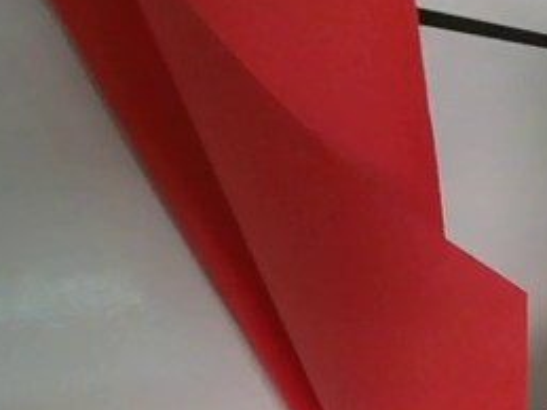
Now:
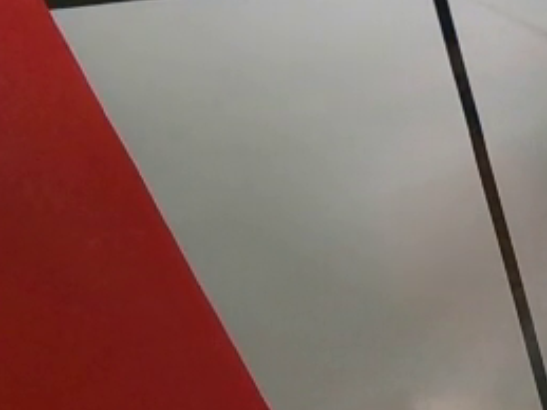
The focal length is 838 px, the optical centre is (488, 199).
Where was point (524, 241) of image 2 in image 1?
out of view
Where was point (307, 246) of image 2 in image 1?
[508, 178]
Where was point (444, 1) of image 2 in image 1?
out of view
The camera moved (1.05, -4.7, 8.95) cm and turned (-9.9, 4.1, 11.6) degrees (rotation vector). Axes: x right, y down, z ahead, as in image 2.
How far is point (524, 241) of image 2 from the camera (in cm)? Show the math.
Match in image 1: out of view, so can't triangulate
Depth by eye ~ 15.7 cm
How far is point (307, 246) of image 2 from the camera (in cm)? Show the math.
Match in image 1: (508, 178)
Lens distortion: small
Corrected for the turn = (508, 178) rotated by (9.9, -4.1, -11.6) degrees = (428, 34)
Disparity in y = 34 - 246 = -212 px
Pixels from centre = 34 - 199 = -165 px
Depth = (focal length * move down - pixels from centre * move ahead) / disparity = (838 * (-4.7) - (-165) * 8.95) / (-212) = (-3938.6 - (-1476.75)) / (-212) = -2461.85 / (-212) = 11.6 cm
